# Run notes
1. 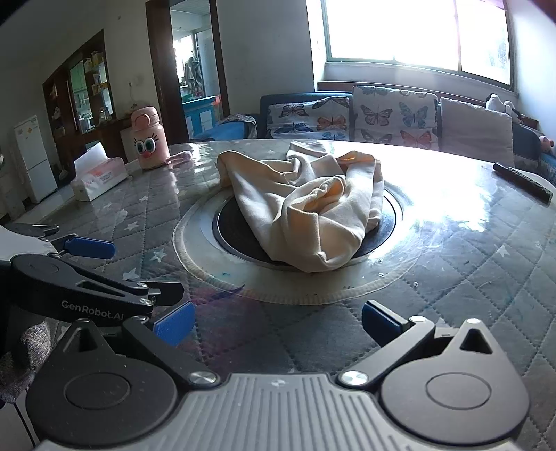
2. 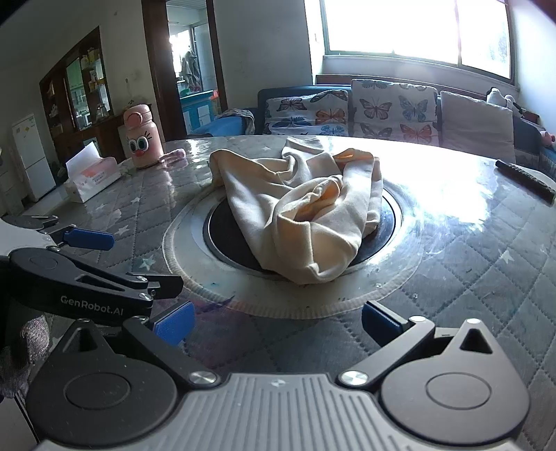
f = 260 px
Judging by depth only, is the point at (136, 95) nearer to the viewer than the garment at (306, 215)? No.
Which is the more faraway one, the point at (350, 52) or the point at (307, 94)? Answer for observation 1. That would be the point at (350, 52).
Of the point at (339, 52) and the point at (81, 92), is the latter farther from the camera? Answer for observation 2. Yes.
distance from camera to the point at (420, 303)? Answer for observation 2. The depth is 0.6 feet.
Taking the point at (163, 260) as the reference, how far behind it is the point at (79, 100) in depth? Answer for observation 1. 8.5 feet farther.
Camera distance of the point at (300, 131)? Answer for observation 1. That's 5.4 feet.
